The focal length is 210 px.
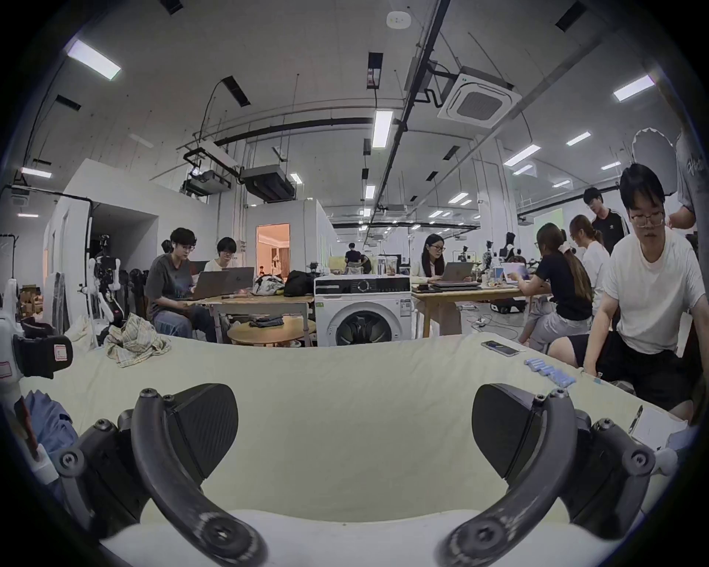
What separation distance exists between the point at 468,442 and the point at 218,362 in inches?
31.77

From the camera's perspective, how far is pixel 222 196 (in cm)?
508.3

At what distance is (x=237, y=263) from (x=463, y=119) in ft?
20.580

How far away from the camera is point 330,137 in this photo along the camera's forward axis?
545.4cm

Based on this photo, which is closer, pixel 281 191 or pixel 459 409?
pixel 459 409

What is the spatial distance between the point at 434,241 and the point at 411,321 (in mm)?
1029

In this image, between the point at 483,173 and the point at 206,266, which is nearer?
the point at 206,266

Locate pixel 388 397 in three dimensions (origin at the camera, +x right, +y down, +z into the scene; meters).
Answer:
(0.084, 0.283, 0.469)

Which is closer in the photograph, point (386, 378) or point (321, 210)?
point (386, 378)

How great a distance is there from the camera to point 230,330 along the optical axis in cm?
158.5

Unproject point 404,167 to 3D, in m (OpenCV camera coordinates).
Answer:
(1.960, -4.581, 7.320)

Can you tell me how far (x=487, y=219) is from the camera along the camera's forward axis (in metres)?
5.313

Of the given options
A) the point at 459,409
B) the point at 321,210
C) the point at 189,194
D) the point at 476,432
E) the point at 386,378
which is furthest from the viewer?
the point at 321,210

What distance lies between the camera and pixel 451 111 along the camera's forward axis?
220.1 centimetres

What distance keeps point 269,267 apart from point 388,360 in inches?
257.05

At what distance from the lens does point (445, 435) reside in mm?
307

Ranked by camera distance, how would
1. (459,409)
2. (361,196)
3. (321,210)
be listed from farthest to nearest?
(361,196)
(321,210)
(459,409)

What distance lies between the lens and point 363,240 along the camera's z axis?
25.622 ft

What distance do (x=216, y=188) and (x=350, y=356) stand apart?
6.218m

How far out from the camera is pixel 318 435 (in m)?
0.338

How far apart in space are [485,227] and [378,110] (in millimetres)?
4738

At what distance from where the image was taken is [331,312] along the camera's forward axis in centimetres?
122.6

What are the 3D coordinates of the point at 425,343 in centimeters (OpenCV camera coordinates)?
(30.2, 25.5, 83.7)
